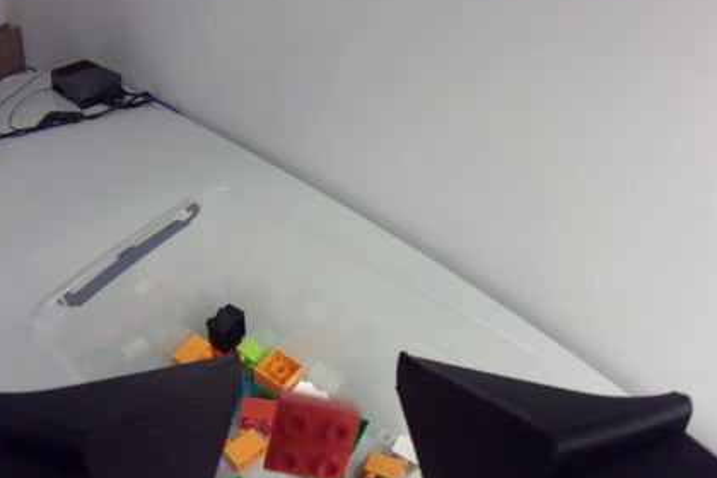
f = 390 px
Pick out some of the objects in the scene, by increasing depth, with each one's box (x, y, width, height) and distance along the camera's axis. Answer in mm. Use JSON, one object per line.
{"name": "orange toy brick", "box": [224, 428, 42, 45], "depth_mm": 282}
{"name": "orange toy brick", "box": [241, 398, 36, 36], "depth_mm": 310}
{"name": "orange toy brick", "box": [171, 333, 42, 32], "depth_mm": 319}
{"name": "black toy brick", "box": [207, 304, 39, 49], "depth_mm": 330}
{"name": "orange toy brick", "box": [254, 350, 48, 46], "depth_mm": 333}
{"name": "green toy brick", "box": [236, 336, 32, 36], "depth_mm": 351}

